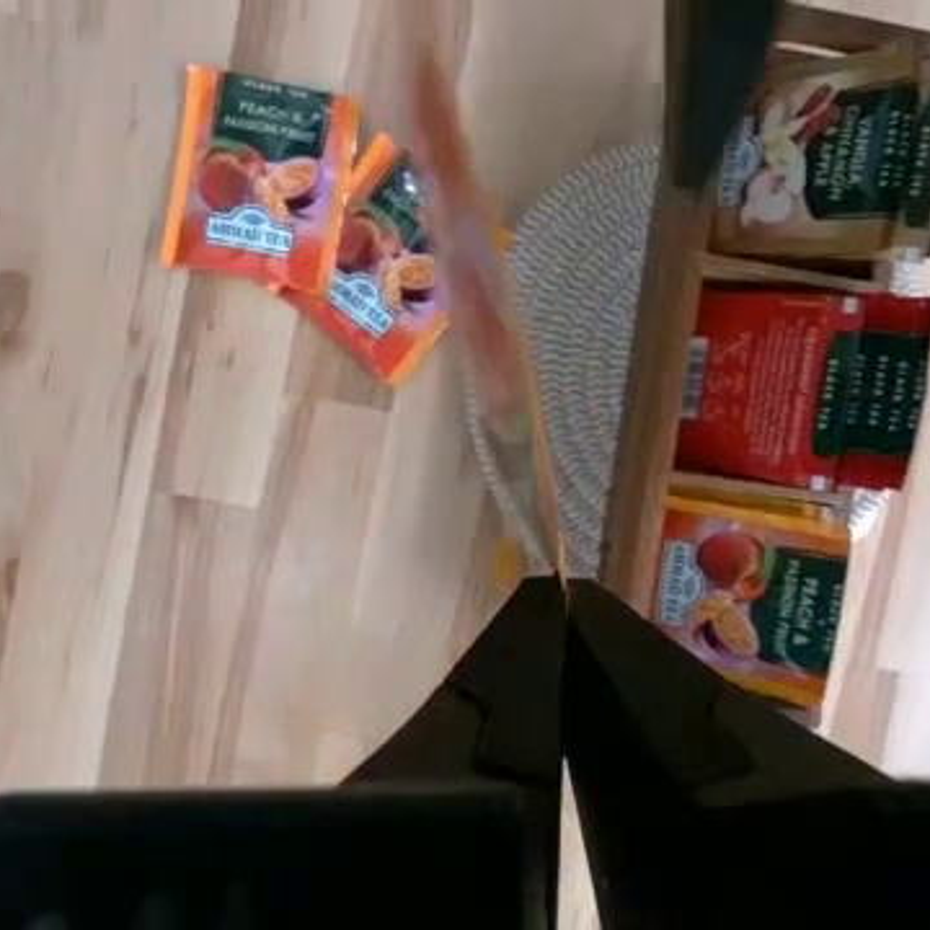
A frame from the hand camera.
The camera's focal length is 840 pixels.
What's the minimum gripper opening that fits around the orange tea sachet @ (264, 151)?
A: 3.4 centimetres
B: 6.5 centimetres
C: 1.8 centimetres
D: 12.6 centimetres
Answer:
B
